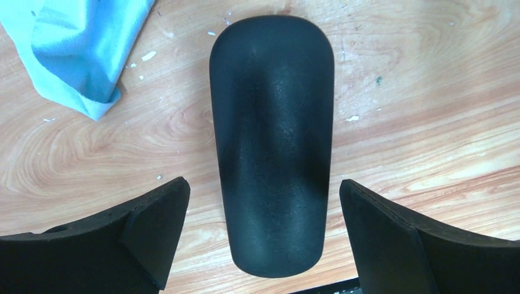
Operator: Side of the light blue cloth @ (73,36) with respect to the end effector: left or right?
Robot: The answer is left.
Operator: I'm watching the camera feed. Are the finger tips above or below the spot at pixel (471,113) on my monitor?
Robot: In the picture, the finger tips are below the spot at pixel (471,113).
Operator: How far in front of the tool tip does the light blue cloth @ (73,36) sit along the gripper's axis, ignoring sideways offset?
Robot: 38mm along the approach axis.
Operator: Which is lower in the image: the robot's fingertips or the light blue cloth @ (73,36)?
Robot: In the image, the robot's fingertips appear lower than the light blue cloth @ (73,36).
